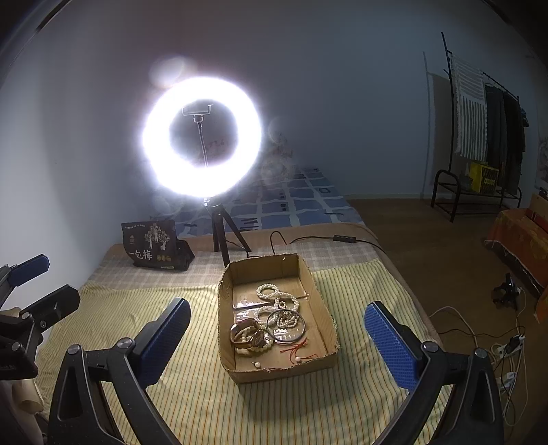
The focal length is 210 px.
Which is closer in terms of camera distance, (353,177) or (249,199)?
(249,199)

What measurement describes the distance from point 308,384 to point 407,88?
7.129ft

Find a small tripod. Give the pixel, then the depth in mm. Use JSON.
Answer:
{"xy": [223, 236], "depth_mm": 531}

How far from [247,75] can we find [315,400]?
6.091 ft

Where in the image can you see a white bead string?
[277, 298]

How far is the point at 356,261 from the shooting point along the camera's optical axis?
52.0cm

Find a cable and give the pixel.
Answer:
(308,236)

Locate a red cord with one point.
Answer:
(296, 348)

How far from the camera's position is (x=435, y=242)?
1.118m

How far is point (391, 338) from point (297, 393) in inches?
10.28

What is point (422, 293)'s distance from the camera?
79.9 cm

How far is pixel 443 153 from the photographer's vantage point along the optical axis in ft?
4.940

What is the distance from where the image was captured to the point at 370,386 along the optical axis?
0.242 metres

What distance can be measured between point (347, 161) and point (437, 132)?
1071 mm

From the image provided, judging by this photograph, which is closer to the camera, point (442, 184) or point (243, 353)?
point (243, 353)

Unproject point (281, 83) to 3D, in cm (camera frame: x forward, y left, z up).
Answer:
(132.4, -4.6, 120.8)

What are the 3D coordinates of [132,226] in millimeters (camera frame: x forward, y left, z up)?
(540, 436, 37)

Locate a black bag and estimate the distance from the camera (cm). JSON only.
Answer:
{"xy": [152, 245], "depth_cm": 53.7}

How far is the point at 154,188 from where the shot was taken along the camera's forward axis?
1041 mm

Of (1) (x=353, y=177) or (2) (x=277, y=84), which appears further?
(1) (x=353, y=177)

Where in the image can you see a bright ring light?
(202, 137)

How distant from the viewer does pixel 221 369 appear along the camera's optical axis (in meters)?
0.298

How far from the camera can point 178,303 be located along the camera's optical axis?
0.325 ft
